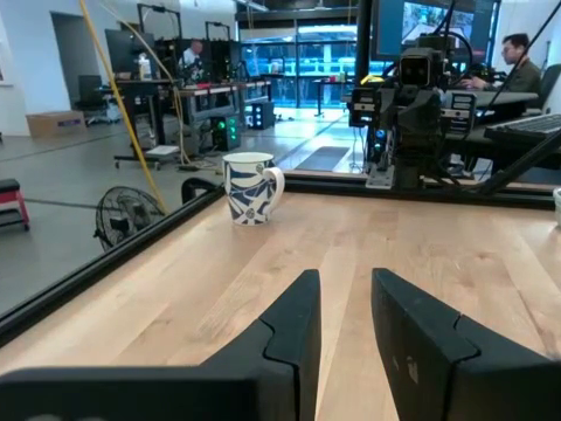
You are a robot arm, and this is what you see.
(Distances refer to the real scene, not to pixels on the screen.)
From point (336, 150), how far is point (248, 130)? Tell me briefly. Estimated: 1.45 m.
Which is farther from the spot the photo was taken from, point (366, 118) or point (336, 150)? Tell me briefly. The more distant is point (336, 150).
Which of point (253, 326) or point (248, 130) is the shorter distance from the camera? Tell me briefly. Closer: point (253, 326)
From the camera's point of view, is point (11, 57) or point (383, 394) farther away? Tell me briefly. Point (11, 57), I'd say.
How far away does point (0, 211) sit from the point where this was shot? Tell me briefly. Depth: 2.93 m.
